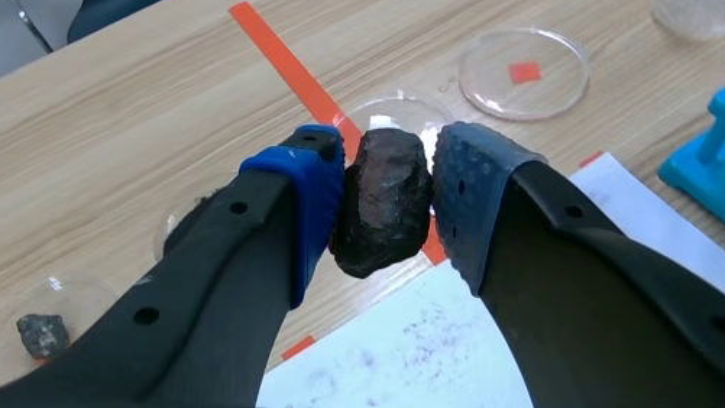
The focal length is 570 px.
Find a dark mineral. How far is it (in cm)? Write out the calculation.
Location: (382, 226)
Opposite edges: (371, 273), (403, 130)
Size in pixels = √((403 - 371)² + (273 - 130)²) = 147 px
Real size ≈ 3.6 cm
Depth = focal length · real size / size in pixels = 570 · 3.6 / 147 = 14.0 cm
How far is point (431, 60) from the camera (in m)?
0.44
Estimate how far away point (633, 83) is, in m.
0.39
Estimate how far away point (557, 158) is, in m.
0.36
